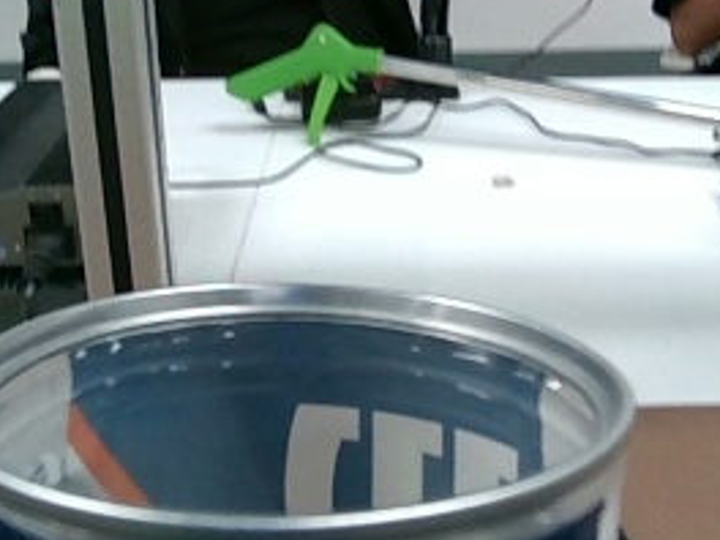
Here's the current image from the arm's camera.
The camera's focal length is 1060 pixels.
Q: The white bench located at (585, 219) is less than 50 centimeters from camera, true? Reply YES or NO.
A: NO
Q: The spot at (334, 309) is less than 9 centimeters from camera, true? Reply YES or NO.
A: NO
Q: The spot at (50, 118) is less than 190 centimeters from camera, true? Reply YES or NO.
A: YES
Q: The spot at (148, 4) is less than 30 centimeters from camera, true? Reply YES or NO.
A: NO
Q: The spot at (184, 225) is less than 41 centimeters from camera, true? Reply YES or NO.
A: NO
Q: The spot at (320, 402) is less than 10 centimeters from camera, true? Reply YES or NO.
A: NO
